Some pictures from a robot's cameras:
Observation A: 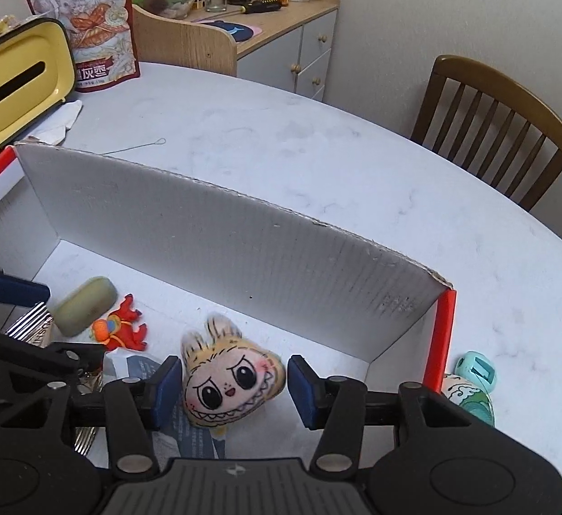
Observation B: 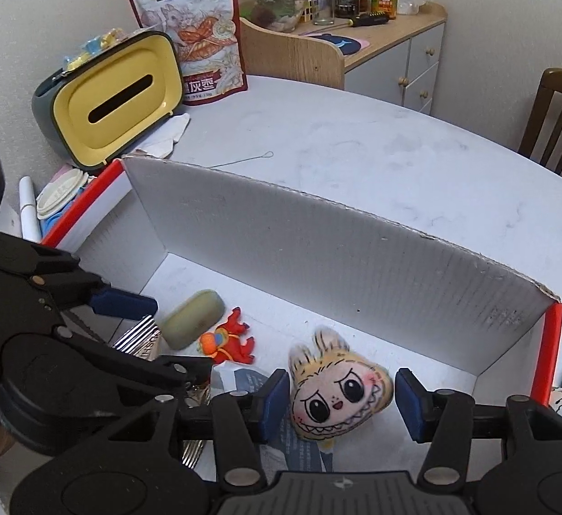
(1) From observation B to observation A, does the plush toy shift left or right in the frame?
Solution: Left.
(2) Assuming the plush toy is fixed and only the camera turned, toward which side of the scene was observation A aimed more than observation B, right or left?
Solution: Right.
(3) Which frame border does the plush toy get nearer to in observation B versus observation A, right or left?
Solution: Right.
